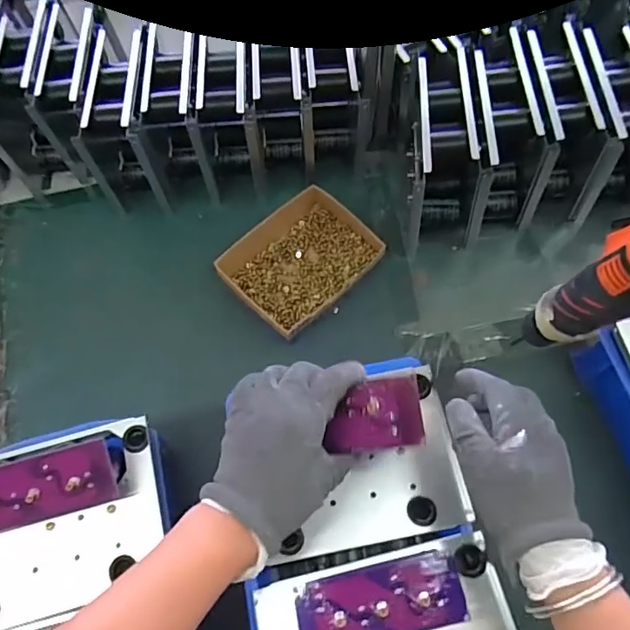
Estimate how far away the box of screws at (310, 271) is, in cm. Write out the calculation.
Opposite edges: (250, 307), (353, 213)
Real span ≈ 17.7 cm
Apparent span = √((353 − 250)² + (307 − 213)²) = 139 px
Focal length ≈ 510 px
Distance = focal length × real span ÷ apparent span = 510 × 17.7 ÷ 139 = 64.9 cm
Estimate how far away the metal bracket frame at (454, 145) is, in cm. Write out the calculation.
Opposite edges: (467, 52), (462, 244)
Real span ≈ 23.7 cm
Apparent span = √((467 − 462)² + (244 − 52)²) = 192 px
Distance = focal length × real span ÷ apparent span = 510 × 23.7 ÷ 192 = 63.0 cm
